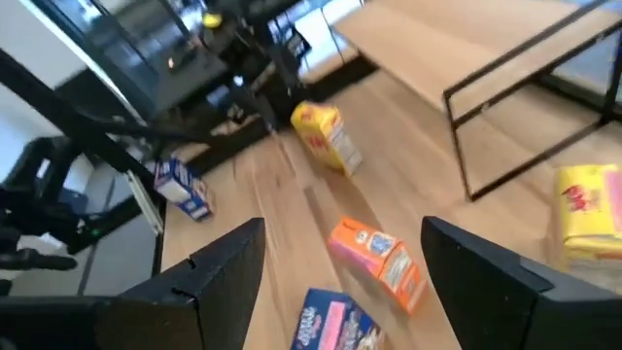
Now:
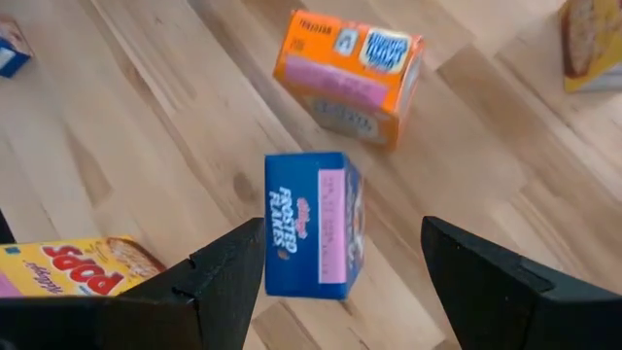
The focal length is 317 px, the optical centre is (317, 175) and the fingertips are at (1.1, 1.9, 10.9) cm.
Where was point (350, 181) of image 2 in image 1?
[355, 317]
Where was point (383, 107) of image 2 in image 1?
[374, 274]
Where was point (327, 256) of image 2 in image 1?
out of view
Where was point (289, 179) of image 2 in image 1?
[316, 303]
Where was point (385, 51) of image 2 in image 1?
[380, 244]
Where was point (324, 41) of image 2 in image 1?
[350, 234]
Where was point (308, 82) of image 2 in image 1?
[340, 254]
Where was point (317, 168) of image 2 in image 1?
[331, 299]
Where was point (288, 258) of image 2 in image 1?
[301, 348]
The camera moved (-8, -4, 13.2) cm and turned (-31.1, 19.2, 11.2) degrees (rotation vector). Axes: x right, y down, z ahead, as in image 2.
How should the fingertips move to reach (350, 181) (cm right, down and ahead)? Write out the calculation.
In image 1: (355, 317)
Lens distortion: small
With the camera's turn undone = (355, 317) rotated by (31.1, -19.2, -11.2) degrees = (255, 137)
Parallax in x = 255 - 350 = -95 px
Pixels from centre = 255 - 317 = -62 px
Depth = (focal length · move right - pixels from centre · move ahead) / parallax = (317 · (-8) - (-62) · 13.2) / (-95) = (-2536 - (-818.4)) / (-95) = -1717.6 / (-95) = 18.1 cm
Right of the camera = (x - centre x) · depth / focal length = (350 - 317) · 18.1 / 317 = 1.9 cm
Down from the camera = (y - centre y) · depth / focal length = (181 - 175) · 18.1 / 317 = 0.3 cm
From the fingertips = (right, down, depth) - fingertips = (1.9, 0.3, 18.1) - (1.1, 1.9, 10.9) = (0.8, -1.6, 7.2) cm
Would the fingertips close on that exact spot? no
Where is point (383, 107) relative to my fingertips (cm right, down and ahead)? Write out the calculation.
In image 1: (374, 274)
Lens distortion: small
With the camera's turn undone = (374, 274) rotated by (31.1, -19.2, -11.2) degrees = (265, 95)
Parallax in x = 265 - 383 = -118 px
Pixels from centre = 265 - 317 = -52 px
Depth = (focal length · move right - pixels from centre · move ahead) / parallax = (317 · (-8) - (-52) · 13.2) / (-118) = (-2536 - (-686.4)) / (-118) = -1849.6 / (-118) = 15.7 cm
Right of the camera = (x - centre x) · depth / focal length = (383 - 317) · 15.7 / 317 = 3.3 cm
Down from the camera = (y - centre y) · depth / focal length = (107 - 175) · 15.7 / 317 = -3.4 cm
From the fingertips = (right, down, depth) - fingertips = (3.3, -3.4, 15.7) - (1.1, 1.9, 10.9) = (2.2, -5.3, 4.8) cm
Would the fingertips close on that exact spot? no
